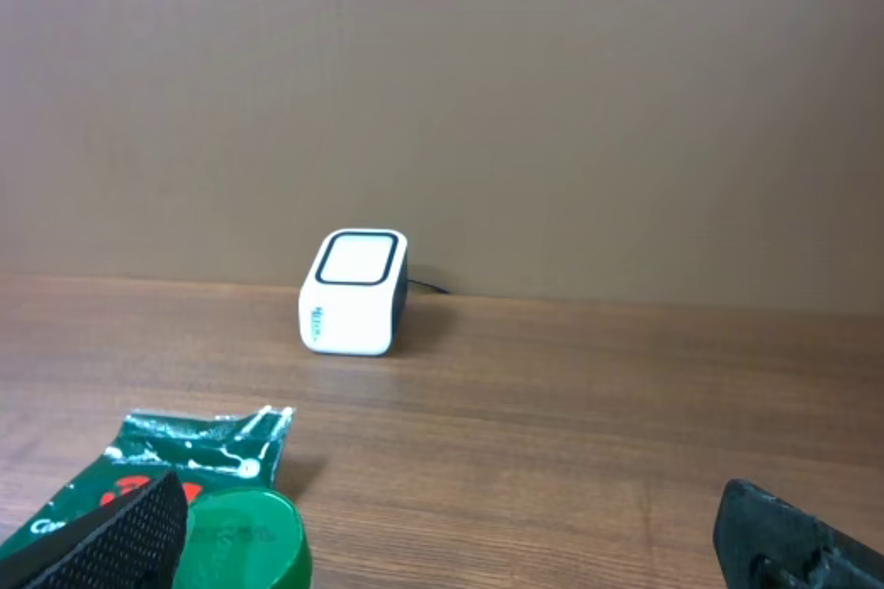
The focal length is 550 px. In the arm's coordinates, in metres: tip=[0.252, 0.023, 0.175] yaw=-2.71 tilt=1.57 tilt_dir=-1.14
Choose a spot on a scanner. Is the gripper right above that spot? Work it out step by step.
Scanner: at (353, 292)
Going straight down, the gripper lands: below the image
Gap right in the image ≈ -0.096 m
Gap up in the image ≈ 0.397 m
Image right, in the arm's axes = (cos(yaw), sin(yaw)) = (cos(-2.71), sin(-2.71)) = (-0.908, -0.418)
Image up, in the arm's axes = (-sin(yaw), cos(yaw)) = (0.418, -0.908)
Move = gap right × image right + gap up × image up = -0.096 × (-0.908, -0.418) + 0.397 × (0.418, -0.908) = (0.253, -0.320) m
Goal = tip + move = (0.252, 0.023) + (0.253, -0.320) = (0.505, -0.297) m
Distance to move = √(0.253² + (-0.320)²) = 0.408 m
Lined up (within 0.02 m)? 0.408 ≥ 0.02, so no
